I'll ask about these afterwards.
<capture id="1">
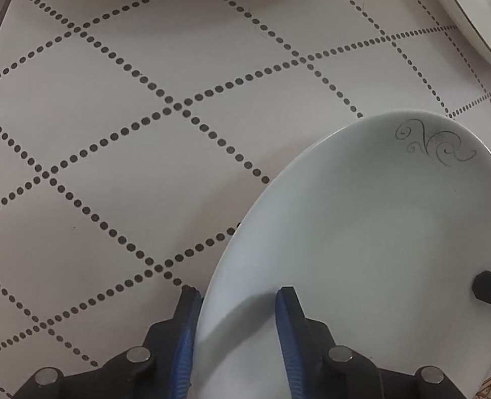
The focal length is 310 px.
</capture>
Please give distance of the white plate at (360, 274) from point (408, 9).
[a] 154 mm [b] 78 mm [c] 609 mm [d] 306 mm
a
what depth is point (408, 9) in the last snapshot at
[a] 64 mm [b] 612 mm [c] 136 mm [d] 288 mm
c
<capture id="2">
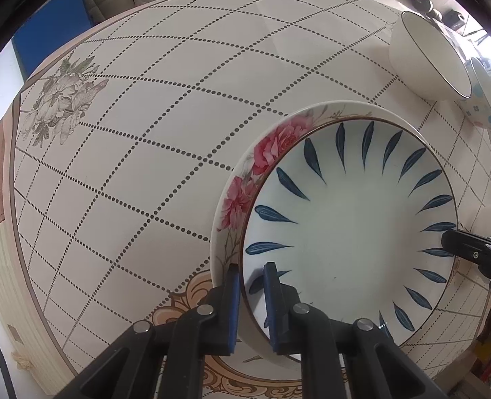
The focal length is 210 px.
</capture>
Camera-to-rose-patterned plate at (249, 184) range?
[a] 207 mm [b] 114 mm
b
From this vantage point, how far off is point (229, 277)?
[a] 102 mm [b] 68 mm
a
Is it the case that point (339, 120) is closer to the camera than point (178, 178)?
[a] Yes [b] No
a
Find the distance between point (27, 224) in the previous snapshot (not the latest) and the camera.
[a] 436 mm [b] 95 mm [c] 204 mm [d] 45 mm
b
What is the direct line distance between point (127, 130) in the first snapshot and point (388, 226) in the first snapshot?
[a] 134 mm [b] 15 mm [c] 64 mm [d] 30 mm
a
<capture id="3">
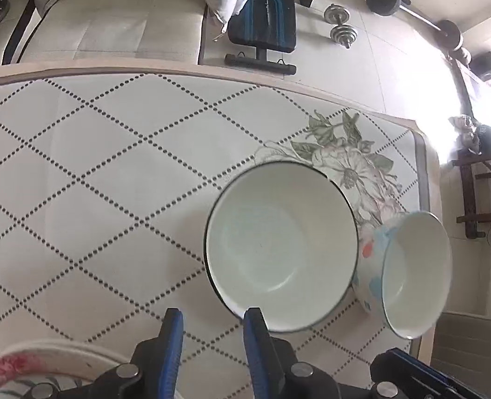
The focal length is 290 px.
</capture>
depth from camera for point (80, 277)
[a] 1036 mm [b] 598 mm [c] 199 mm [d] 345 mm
c
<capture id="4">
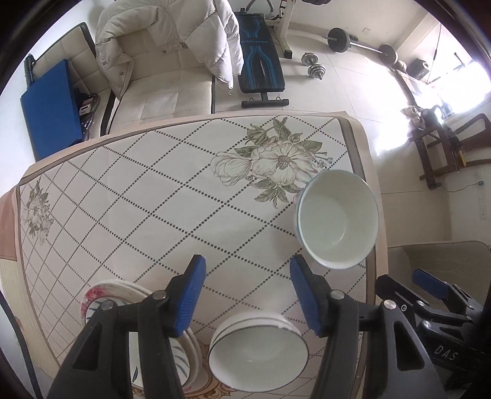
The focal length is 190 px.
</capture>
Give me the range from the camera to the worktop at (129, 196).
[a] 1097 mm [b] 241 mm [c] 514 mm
b
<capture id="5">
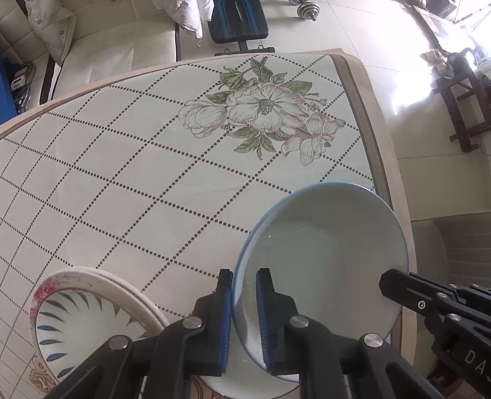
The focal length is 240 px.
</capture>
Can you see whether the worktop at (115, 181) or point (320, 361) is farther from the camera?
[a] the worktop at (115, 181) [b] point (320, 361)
a
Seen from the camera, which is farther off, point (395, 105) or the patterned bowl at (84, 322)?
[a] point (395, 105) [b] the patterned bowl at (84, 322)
a
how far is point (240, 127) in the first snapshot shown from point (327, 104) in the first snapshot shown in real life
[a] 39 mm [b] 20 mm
a
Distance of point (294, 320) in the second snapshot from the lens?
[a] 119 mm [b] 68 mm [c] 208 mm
b
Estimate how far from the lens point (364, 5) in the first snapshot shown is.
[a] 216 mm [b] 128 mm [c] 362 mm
b
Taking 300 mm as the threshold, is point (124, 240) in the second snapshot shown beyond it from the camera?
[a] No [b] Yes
a
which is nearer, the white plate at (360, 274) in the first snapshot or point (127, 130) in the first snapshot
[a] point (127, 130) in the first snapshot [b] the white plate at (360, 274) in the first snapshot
a
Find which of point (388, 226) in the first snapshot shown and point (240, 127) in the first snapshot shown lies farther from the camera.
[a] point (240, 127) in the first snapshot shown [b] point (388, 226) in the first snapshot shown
b
